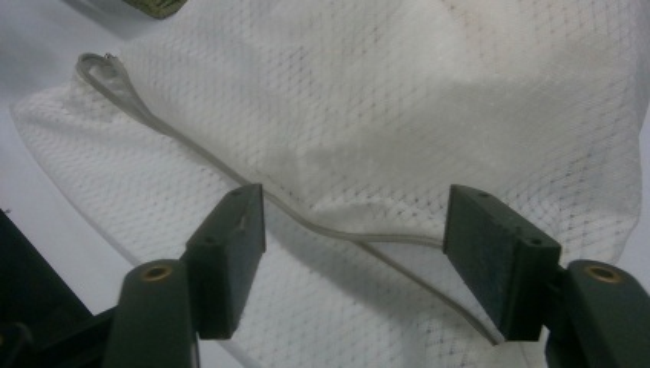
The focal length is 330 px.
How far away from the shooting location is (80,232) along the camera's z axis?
0.675 feet

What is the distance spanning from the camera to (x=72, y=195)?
217 mm

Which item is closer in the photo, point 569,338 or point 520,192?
point 569,338

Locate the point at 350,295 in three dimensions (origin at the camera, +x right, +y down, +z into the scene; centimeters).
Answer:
(1.4, 6.1, 18.2)

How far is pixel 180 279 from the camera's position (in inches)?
2.55

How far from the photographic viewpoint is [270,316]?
17.9 cm

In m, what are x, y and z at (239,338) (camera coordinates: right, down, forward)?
(-0.044, 0.081, 0.173)

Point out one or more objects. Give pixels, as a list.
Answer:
- zip (347, 236)
- mesh (384, 115)

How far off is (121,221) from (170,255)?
0.042 meters

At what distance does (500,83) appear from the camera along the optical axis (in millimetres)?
147

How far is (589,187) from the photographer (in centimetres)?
14.2

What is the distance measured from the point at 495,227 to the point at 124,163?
23.7cm

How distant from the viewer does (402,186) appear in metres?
0.164

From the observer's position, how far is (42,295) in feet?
0.602

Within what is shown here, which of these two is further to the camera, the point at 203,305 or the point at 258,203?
the point at 258,203

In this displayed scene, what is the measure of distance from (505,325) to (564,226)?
3.16 inches

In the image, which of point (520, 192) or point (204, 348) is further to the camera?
point (204, 348)

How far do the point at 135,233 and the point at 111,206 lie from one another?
0.029 metres
